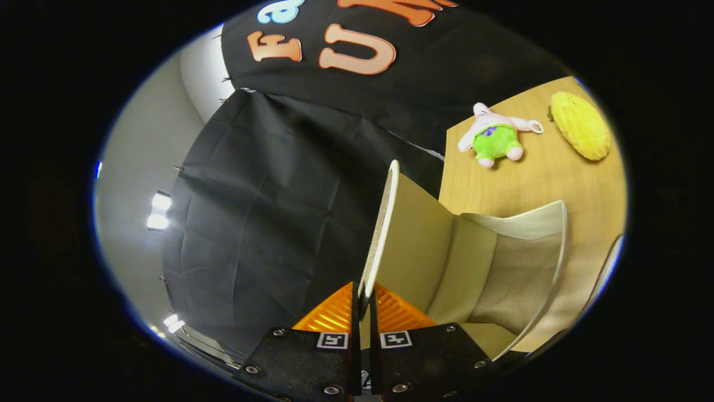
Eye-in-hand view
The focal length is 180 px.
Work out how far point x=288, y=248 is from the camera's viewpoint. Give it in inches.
Estimated at 32.3 in.
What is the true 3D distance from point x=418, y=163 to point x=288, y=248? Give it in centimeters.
Close to 92.1 cm.
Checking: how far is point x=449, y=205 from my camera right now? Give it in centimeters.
The camera is 62.0 cm from point x=449, y=205.
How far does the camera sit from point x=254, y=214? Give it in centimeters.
About 79.6 cm from the camera.
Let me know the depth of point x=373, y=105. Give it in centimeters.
I'd estimate 81.8 cm.
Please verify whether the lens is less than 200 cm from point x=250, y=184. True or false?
True
